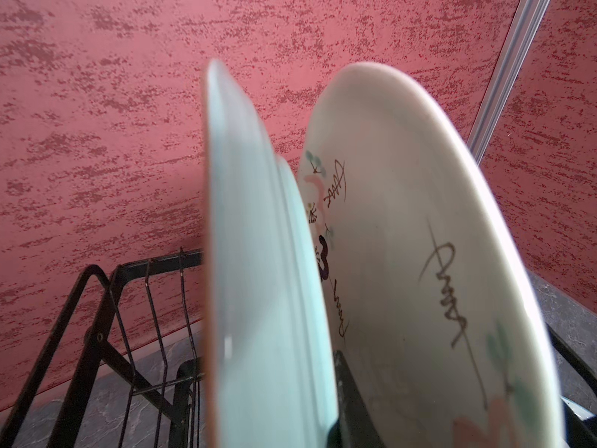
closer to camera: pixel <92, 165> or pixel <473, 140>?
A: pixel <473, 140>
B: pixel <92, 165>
B
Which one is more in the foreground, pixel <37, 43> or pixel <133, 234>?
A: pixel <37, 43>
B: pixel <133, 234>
A
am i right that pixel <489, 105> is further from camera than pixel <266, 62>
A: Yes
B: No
A
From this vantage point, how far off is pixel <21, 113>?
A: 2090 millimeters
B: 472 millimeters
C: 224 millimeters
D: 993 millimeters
C
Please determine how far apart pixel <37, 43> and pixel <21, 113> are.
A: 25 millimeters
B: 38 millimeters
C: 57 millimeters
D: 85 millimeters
C
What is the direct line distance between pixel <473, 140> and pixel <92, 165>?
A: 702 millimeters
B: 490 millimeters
A
